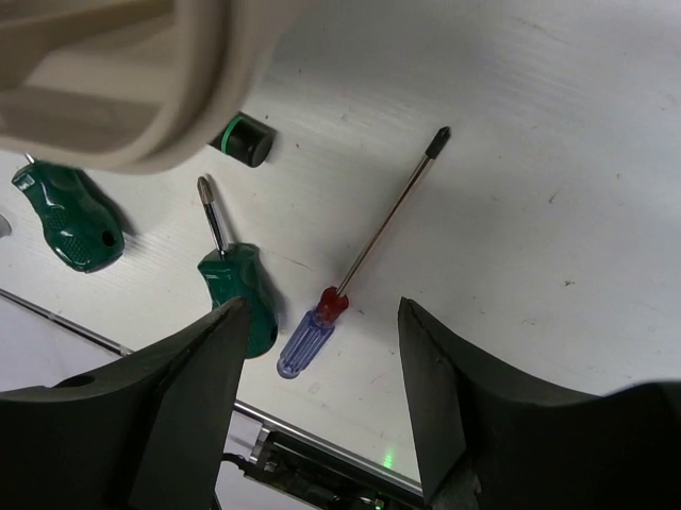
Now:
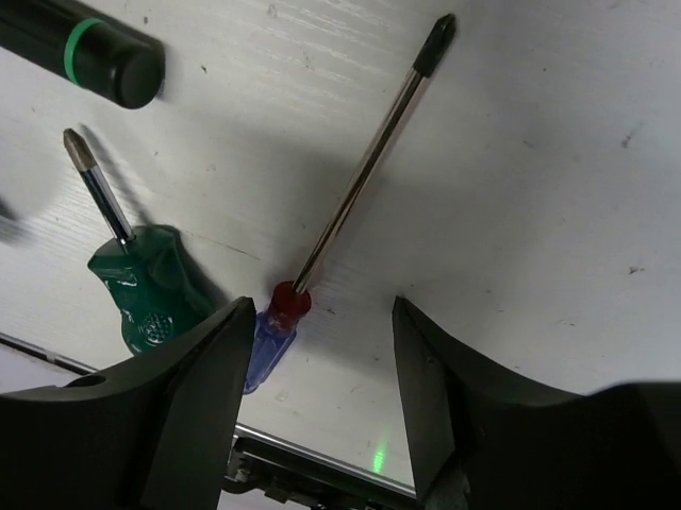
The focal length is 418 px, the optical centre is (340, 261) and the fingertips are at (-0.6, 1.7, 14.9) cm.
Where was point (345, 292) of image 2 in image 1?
[373, 298]
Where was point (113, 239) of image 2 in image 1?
[215, 250]
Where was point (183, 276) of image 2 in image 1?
[258, 280]
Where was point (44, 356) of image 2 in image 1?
[118, 350]
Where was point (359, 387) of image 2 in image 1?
[378, 378]
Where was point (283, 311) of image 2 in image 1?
[328, 306]
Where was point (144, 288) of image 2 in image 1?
[234, 286]
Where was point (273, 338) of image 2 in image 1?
[320, 329]
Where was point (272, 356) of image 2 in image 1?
[314, 346]
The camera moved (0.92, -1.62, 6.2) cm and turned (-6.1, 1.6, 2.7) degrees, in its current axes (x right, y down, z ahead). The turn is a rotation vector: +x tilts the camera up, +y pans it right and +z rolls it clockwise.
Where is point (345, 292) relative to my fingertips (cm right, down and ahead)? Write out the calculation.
Same point in image 1: (373, 298)
Lens distortion: small
With the camera's turn undone = (373, 298) rotated by (6.1, -1.6, -2.7) degrees = (362, 252)
Disparity in y = 252 − 292 = -40 px
Pixels from centre = 252 − 261 = -9 px
Depth = (focal length × move down − pixels from centre × move ahead) ÷ disparity = (418 × (-1.62) − (-9) × 6.2) ÷ (-40) = (-677.16 − (-55.8)) ÷ (-40) = -621.36 ÷ (-40) = 15.5 cm
Right of the camera = (x − centre x) × depth ÷ focal length = (345 − 340) × 15.5 ÷ 418 = 0.2 cm
Down from the camera = (y − centre y) × depth ÷ focal length = (292 − 261) × 15.5 ÷ 418 = 1.1 cm
From the fingertips = (right, down, depth) − fingertips = (0.2, 1.1, 15.5) − (-0.6, 1.7, 14.9) = (0.8, -0.6, 0.6) cm
Between the fingers? maybe
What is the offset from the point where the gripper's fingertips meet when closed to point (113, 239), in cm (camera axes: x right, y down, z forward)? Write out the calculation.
Same point in image 1: (215, 250)
Lens distortion: small
With the camera's turn undone = (215, 250) rotated by (6.1, -1.6, -2.7) degrees = (200, 211)
Disparity in x = 200 − 113 = 87 px
Pixels from centre = 200 − 340 = -140 px
Depth = (focal length × move right − pixels from centre × move ahead) ÷ disparity = (418 × 0.92 − (-140) × 6.2) ÷ 87 = (384.56 − (-868)) ÷ 87 = 1252.56 ÷ 87 = 14.4 cm
Right of the camera = (x − centre x) × depth ÷ focal length = (113 − 340) × 14.4 ÷ 418 = -7.8 cm
Down from the camera = (y − centre y) × depth ÷ focal length = (239 − 261) × 14.4 ÷ 418 = -0.8 cm
From the fingertips = (right, down, depth) − fingertips = (-7.8, -0.8, 14.4) − (-0.6, 1.7, 14.9) = (-7.2, -2.5, -0.5) cm
Between the fingers? no
